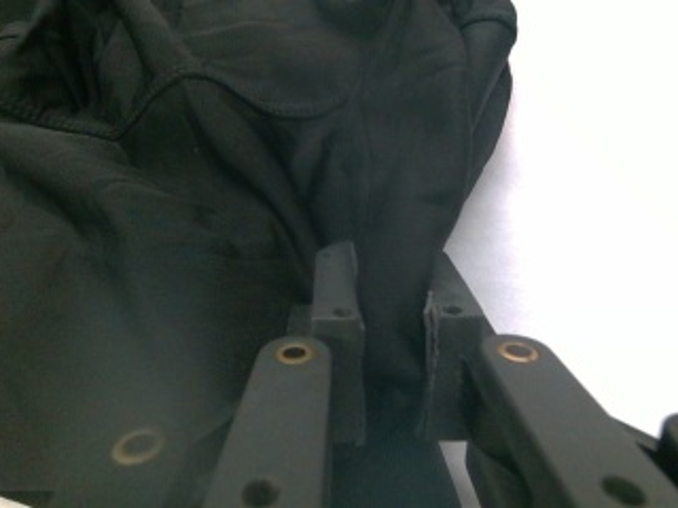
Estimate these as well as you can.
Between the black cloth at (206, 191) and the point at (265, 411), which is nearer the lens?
point at (265, 411)
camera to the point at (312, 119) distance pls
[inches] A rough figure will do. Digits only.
6
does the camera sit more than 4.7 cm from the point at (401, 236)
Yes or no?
yes
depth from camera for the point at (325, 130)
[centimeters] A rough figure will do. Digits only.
15
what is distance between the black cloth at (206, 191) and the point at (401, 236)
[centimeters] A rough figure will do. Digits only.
9
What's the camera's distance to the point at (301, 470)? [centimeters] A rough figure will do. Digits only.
5
